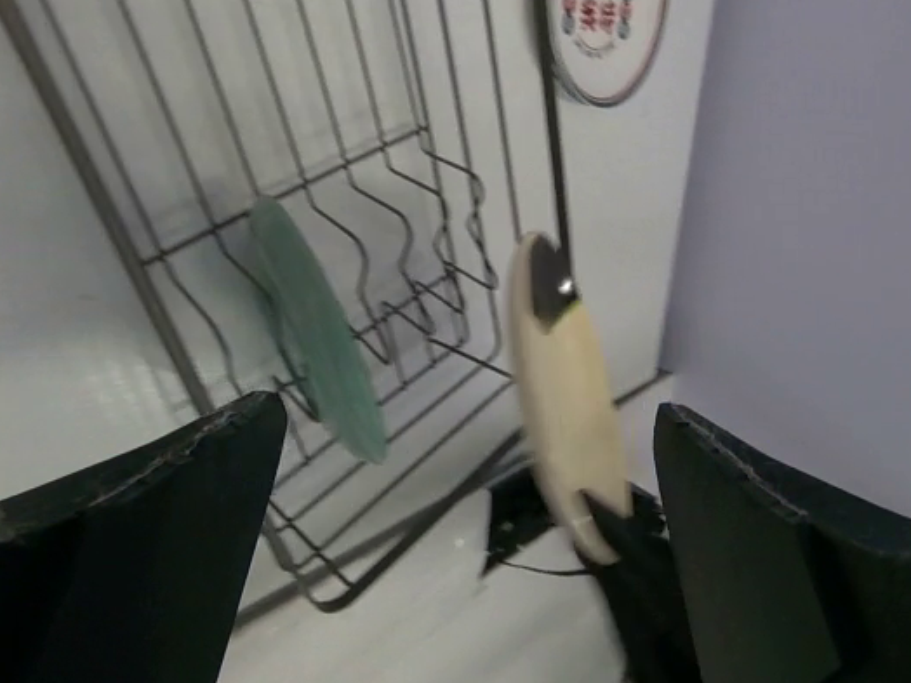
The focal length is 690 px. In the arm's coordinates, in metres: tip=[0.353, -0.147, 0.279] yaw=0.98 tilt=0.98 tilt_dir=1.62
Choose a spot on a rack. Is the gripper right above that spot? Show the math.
Rack: at (223, 59)
Spot straight below the gripper: (41, 236)
Gap right in the picture ≈ 0.098 m
Gap up in the picture ≈ 0.077 m
Picture right, in the arm's axes = (cos(yaw), sin(yaw)) = (cos(0.98), sin(0.98)) = (0.557, 0.830)
Picture up, in the arm's axes = (-sin(yaw), cos(yaw)) = (-0.830, 0.557)
Move = gap right * picture right + gap up * picture up = 0.098 * (0.557, 0.830) + 0.077 * (-0.830, 0.557) = (-0.009, 0.124) m
New position = tip + move = (0.353, -0.147) + (-0.009, 0.124) = (0.344, -0.023) m
Distance to move = sqrt((-0.009)^2 + 0.124^2) = 0.124 m
Lined up (within 0.02 m)? 0.124 >= 0.02, so no
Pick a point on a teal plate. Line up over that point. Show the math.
Teal plate: at (296, 284)
Spot straight below the gripper: (41, 236)
Gap right in the picture ≈ 0.067 m
Gap up in the picture ≈ -0.018 m
Picture right, in the arm's axes = (cos(yaw), sin(yaw)) = (cos(0.98), sin(0.98)) = (0.557, 0.830)
Picture up, in the arm's axes = (-sin(yaw), cos(yaw)) = (-0.830, 0.557)
Move = gap right * picture right + gap up * picture up = 0.067 * (0.557, 0.830) + (-0.018) * (-0.830, 0.557) = (0.052, 0.046) m
New position = tip + move = (0.353, -0.147) + (0.052, 0.046) = (0.405, -0.101) m
Distance to move = sqrt(0.052^2 + 0.046^2) = 0.069 m
Lined up to begin with (within 0.02 m)? 0.069 >= 0.02, so no
